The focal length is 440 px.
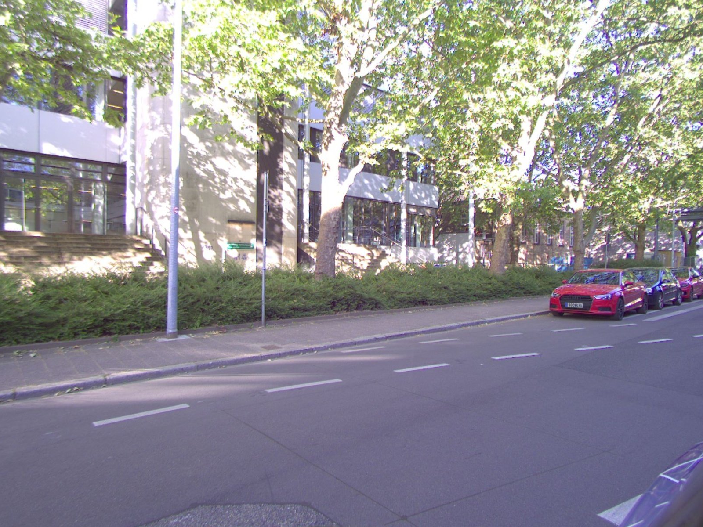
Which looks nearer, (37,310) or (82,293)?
(37,310)

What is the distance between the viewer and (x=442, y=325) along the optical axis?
34.2 ft

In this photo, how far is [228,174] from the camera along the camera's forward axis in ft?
57.0

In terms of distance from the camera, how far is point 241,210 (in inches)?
701

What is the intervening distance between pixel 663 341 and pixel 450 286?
6.37 metres

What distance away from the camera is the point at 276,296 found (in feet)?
32.7

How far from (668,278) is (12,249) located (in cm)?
2160

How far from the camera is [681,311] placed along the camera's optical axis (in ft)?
48.0

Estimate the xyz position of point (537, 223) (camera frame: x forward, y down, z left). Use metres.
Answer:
(48.54, -4.19, -19.95)

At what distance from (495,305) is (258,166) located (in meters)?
10.9

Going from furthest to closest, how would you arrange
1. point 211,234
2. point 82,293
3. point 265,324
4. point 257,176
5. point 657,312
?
1. point 257,176
2. point 211,234
3. point 657,312
4. point 265,324
5. point 82,293

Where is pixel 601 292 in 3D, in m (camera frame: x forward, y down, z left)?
(12.44, 0.76, -6.83)

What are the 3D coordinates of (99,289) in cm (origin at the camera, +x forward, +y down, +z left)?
(820, 48, 490)

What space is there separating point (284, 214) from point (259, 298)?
10.3 metres

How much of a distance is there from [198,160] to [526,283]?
44.7ft

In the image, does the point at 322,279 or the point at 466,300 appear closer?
the point at 322,279

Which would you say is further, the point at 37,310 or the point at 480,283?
the point at 480,283

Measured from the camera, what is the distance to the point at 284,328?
9.07m

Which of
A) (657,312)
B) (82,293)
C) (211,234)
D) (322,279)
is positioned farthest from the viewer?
(211,234)

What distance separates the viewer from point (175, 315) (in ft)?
25.5

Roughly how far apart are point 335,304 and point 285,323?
6.27ft

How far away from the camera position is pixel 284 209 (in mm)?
19261

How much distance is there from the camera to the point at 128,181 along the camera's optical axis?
15627mm
